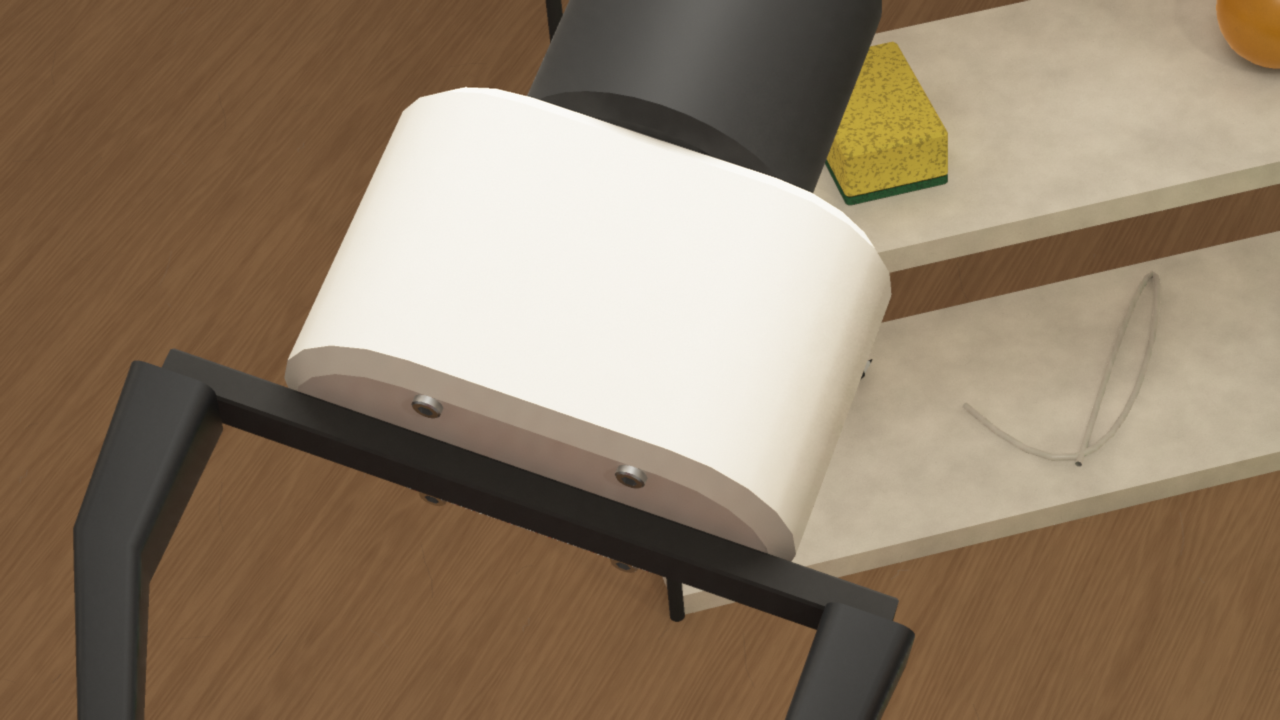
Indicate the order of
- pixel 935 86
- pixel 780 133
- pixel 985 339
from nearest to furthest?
pixel 780 133 < pixel 935 86 < pixel 985 339

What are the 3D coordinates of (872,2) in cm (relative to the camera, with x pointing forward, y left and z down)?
(52.7, -4.0, -6.1)

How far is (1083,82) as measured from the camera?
6.227ft

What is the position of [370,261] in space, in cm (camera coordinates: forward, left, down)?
(49.0, 4.3, -1.6)

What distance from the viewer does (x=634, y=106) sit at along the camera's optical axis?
0.498m

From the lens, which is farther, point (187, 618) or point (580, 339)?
point (187, 618)

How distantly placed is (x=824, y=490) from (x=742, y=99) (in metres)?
1.504

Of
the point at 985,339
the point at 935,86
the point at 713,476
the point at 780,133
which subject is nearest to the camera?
the point at 713,476

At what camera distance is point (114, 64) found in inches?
95.88

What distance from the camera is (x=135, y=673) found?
0.472m

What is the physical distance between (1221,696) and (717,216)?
143.3cm

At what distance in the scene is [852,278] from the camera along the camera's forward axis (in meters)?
0.496

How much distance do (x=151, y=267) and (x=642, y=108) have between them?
1.782 m

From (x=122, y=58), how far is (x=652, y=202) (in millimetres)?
2004

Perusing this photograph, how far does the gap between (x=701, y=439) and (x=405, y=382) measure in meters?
0.047

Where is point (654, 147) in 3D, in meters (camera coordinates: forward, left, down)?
(0.496, -0.002, -0.034)

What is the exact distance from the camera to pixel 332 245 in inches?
88.47

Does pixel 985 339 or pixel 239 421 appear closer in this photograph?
pixel 239 421

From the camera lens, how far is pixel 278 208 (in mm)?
2284

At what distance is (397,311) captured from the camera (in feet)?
1.583

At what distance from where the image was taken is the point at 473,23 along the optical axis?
2.442 metres

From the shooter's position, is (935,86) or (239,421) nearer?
(239,421)

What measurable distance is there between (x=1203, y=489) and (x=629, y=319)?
1561 mm
